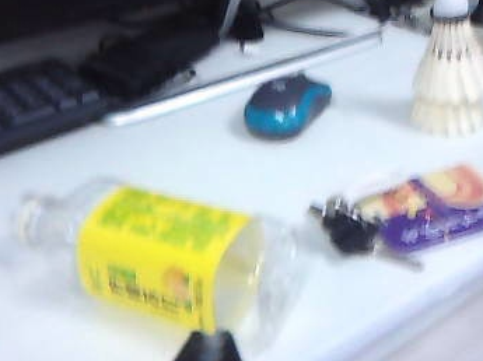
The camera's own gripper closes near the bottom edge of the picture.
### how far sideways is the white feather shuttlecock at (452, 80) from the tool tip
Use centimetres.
My estimate is 14.3 centimetres right.

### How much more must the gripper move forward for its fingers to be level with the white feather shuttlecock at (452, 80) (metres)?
0.377 metres from the fingertips.

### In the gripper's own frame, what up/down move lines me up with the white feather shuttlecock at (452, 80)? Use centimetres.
Go 15.1 centimetres down.

